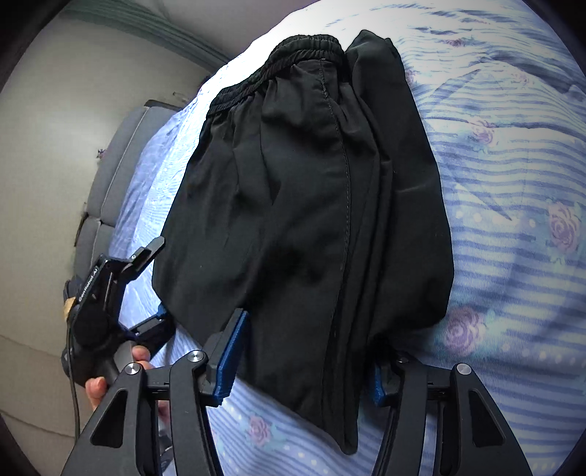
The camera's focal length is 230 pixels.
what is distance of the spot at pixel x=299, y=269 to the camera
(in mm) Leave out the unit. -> 105
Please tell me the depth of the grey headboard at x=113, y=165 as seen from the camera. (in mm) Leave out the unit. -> 1102
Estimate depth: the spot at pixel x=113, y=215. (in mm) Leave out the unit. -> 1136
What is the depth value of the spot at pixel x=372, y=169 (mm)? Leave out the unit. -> 95
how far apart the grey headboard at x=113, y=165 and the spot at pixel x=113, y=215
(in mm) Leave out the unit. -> 369
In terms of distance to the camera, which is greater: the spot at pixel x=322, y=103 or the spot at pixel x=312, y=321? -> spot at pixel x=322, y=103
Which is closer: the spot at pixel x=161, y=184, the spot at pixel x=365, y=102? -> spot at pixel x=365, y=102
